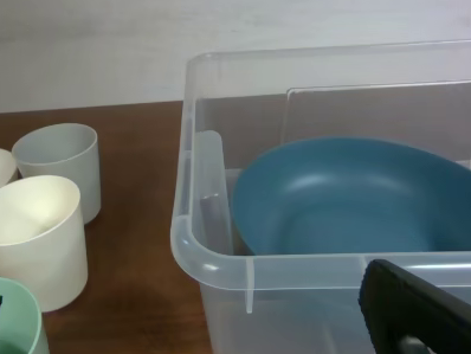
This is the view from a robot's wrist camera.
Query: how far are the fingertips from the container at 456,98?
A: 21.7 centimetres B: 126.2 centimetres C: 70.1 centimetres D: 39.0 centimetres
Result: D: 39.0 centimetres
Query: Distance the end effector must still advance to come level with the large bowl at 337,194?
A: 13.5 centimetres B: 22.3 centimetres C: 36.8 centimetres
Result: B: 22.3 centimetres
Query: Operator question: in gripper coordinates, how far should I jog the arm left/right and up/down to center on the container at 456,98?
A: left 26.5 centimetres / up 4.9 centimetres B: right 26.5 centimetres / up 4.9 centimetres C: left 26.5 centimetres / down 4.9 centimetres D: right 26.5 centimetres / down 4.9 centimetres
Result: D: right 26.5 centimetres / down 4.9 centimetres
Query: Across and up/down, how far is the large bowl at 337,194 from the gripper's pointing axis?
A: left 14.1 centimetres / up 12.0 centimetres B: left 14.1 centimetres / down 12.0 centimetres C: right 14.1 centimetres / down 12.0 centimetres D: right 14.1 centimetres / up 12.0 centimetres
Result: C: right 14.1 centimetres / down 12.0 centimetres
